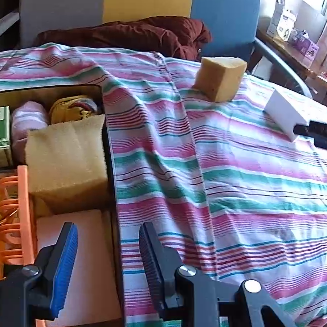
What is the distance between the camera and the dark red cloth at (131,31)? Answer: 592 mm
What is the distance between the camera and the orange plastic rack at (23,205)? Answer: 129 mm
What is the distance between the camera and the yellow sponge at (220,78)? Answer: 355 mm
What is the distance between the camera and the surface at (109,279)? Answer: 154 mm
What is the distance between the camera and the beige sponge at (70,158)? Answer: 173 mm
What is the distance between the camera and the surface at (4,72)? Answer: 312 mm
